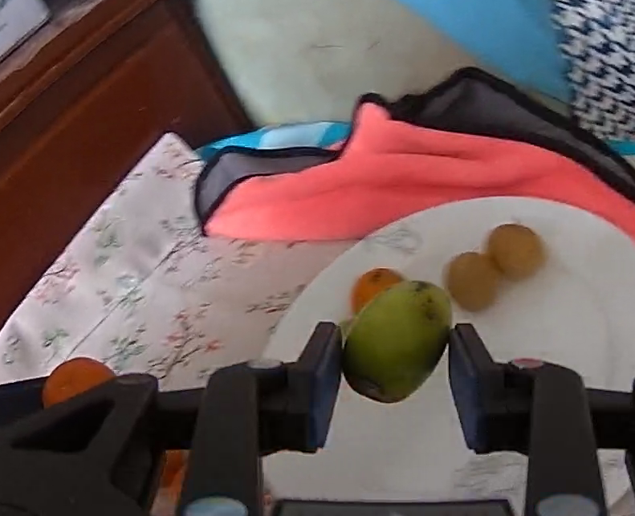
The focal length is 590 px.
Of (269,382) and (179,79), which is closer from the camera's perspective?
(269,382)

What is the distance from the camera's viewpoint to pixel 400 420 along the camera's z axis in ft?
0.880

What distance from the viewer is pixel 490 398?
97 millimetres

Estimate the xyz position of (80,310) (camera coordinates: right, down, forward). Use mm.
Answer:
(-184, 43, 438)

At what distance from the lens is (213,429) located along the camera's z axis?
79 mm

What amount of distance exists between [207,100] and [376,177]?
24.9 cm

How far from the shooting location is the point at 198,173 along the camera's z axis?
0.468 meters

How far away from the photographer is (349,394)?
28.9cm

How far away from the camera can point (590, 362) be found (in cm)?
23.9

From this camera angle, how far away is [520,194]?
0.321 m

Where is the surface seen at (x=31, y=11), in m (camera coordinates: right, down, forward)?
(-0.261, -0.209, 0.456)

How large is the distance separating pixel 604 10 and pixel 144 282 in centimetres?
40.8

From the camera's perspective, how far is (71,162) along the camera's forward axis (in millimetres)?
453

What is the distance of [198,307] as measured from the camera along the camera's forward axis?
0.393 meters

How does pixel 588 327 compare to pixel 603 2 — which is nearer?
pixel 588 327

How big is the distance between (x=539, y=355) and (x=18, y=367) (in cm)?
36.2

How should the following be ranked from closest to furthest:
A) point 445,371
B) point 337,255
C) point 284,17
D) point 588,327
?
point 588,327, point 445,371, point 337,255, point 284,17

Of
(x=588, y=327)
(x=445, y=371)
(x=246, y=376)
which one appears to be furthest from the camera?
(x=445, y=371)

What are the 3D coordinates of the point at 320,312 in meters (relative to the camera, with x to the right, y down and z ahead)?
(0.002, 0.030, 0.327)

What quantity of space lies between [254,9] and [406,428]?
0.356 metres

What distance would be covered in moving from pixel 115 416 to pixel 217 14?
0.481m

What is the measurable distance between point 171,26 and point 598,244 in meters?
0.403

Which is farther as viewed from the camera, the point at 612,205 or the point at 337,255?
the point at 337,255
